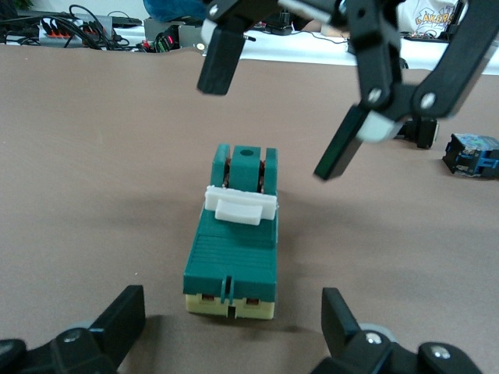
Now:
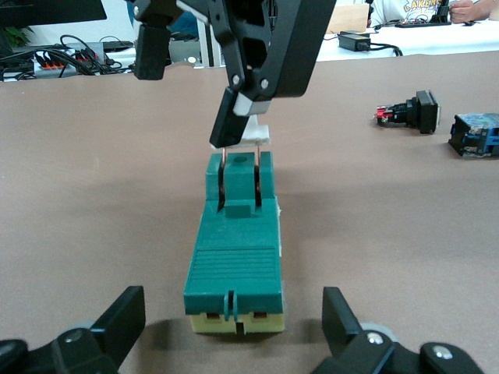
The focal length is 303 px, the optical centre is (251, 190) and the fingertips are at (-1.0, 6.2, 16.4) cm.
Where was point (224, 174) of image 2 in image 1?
[231, 166]
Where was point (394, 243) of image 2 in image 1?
[381, 248]
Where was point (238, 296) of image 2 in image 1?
[235, 281]
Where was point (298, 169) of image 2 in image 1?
[297, 168]
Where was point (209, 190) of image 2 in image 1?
[214, 179]
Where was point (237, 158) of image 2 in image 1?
[244, 151]
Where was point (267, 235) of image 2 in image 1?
[265, 228]
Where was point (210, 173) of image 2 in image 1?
[217, 162]
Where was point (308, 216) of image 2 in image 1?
[303, 214]
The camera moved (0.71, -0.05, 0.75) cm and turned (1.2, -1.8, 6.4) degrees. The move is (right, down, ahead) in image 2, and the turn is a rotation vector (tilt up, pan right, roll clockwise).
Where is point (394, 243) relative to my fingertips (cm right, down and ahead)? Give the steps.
Match in image 1: (381, 248)
Lens distortion: small
With the camera's turn undone = (381, 248) rotated by (-1.2, 1.8, -6.4) degrees = (399, 240)
Shift in x = 399 - 394 = 5 px, too small to triangulate
Depth by eye: about 18.8 cm
Right of the camera = (x - centre x) * depth / focal length = (394 - 251) * 18.8 / 303 = 8.9 cm
Down from the camera = (y - centre y) * depth / focal length = (243 - 190) * 18.8 / 303 = 3.3 cm
From the fingertips = (right, down, depth) - fingertips = (8.9, 3.3, 18.8) - (-1.0, 6.2, 16.4) = (9.9, -2.9, 2.4) cm
Between the fingers? no
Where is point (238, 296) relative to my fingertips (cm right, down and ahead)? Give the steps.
Match in image 1: (235, 281)
Lens distortion: small
With the camera's turn undone = (235, 281) rotated by (-1.2, 1.8, -6.4) degrees = (255, 289)
Shift in x = 255 - 238 = 17 px
Pixels from centre = 255 - 251 = 4 px
Depth = (focal length * move right - pixels from centre * move ahead) / shift = (303 * 0.71 - 4 * 0.75) / 17 = (215.13 - 3) / 17 = 212.13 / 17 = 12.5 cm
Right of the camera = (x - centre x) * depth / focal length = (238 - 251) * 12.5 / 303 = -0.5 cm
Down from the camera = (y - centre y) * depth / focal length = (296 - 190) * 12.5 / 303 = 4.4 cm
From the fingertips = (right, down, depth) - fingertips = (-0.5, 4.4, 12.5) - (-1.0, 6.2, 16.4) = (0.5, -1.8, -3.9) cm
Between the fingers? no
